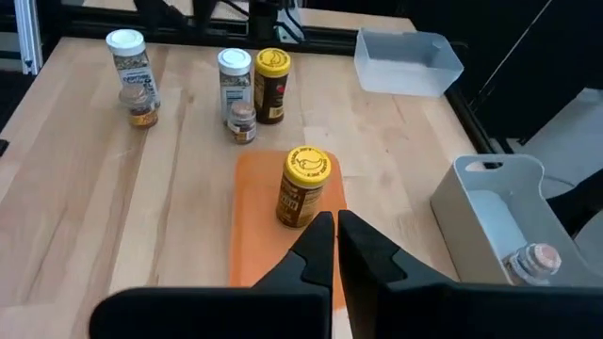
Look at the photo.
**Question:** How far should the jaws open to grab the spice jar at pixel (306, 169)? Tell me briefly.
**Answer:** It's about 4.3 cm across.

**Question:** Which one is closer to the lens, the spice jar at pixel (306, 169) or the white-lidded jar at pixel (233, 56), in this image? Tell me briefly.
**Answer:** Pretty sure it's the spice jar.

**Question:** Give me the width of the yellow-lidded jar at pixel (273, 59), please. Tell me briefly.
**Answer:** Probably around 4.4 cm.

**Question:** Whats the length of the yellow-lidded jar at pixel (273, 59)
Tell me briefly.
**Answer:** around 11.1 cm

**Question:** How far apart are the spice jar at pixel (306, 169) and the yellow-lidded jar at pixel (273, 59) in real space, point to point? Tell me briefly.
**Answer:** They're about 18.8 cm apart.

